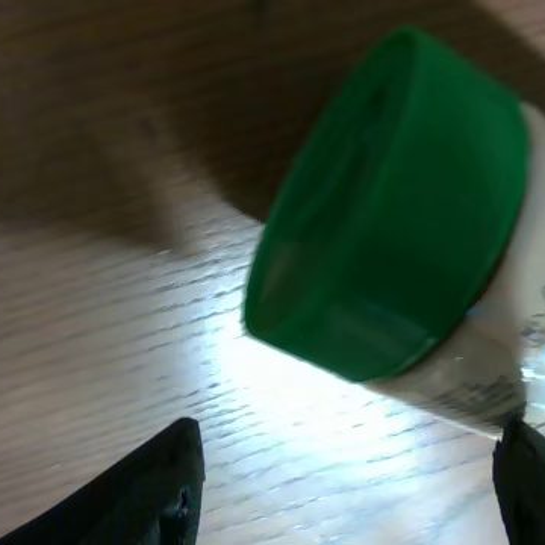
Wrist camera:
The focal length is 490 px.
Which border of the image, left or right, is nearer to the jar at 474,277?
right

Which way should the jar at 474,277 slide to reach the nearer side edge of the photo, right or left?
right

